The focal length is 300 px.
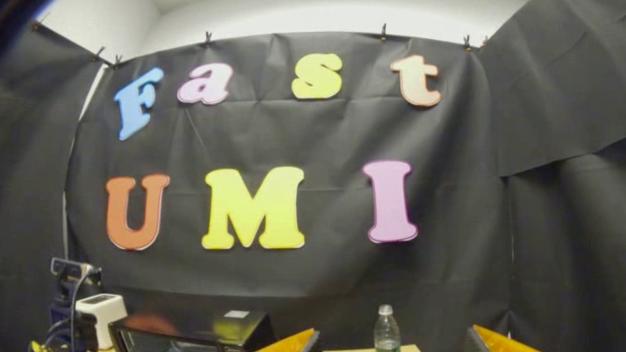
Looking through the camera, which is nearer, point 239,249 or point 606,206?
point 606,206

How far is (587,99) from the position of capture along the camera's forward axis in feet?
1.590

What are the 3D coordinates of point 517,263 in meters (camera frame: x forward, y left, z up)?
(0.781, -0.701, -0.334)

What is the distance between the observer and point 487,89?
1.058 metres

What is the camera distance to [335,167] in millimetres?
1003

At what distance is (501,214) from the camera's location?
88.8cm

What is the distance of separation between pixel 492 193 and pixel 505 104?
409 millimetres

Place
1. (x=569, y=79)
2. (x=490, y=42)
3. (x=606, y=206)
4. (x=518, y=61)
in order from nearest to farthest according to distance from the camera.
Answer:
(x=606, y=206), (x=569, y=79), (x=518, y=61), (x=490, y=42)

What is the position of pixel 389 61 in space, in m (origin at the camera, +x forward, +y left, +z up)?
(1.150, -0.294, 0.576)

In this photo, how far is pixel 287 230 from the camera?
94.5cm

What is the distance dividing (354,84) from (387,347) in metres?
1.038

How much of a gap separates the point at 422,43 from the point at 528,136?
73.2 centimetres

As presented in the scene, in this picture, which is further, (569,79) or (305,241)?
(305,241)

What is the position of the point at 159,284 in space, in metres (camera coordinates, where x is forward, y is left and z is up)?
(0.882, 0.582, -0.396)

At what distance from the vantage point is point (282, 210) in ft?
3.174

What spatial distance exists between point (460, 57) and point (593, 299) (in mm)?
1245

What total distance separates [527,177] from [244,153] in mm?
986

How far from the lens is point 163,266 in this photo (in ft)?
2.963

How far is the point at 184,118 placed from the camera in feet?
3.500

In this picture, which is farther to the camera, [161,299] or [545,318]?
[161,299]

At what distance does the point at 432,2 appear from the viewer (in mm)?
1417

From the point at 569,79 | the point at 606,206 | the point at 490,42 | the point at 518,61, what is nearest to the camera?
the point at 606,206

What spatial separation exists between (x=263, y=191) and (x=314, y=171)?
0.622 feet
